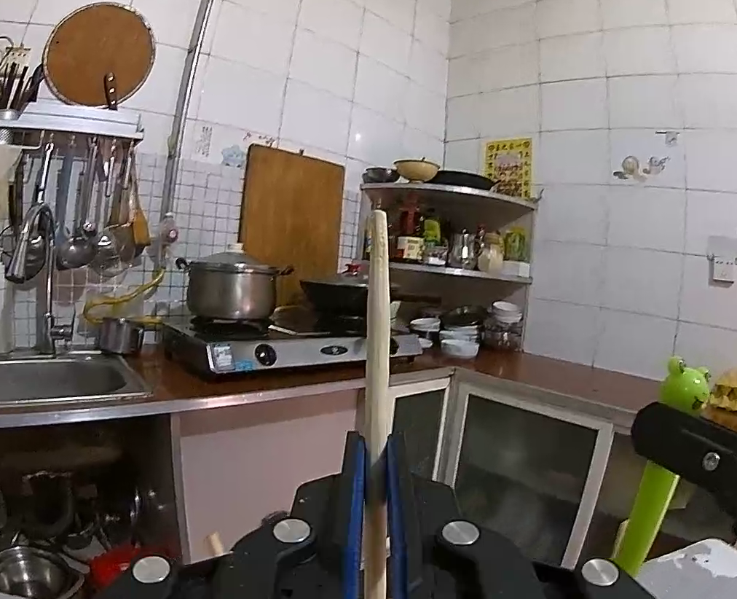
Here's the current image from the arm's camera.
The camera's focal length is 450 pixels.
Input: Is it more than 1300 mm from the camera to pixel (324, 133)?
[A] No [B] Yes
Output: [B]
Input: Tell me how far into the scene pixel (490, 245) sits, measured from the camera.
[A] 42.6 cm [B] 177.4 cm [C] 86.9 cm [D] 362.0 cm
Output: [B]
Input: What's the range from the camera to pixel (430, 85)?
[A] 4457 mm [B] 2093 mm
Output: [B]
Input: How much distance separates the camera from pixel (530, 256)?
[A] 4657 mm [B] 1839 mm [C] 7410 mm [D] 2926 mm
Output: [B]
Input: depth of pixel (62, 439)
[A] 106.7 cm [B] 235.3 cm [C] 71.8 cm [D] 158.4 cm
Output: [C]
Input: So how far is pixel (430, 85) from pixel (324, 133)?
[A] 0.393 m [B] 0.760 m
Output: [B]
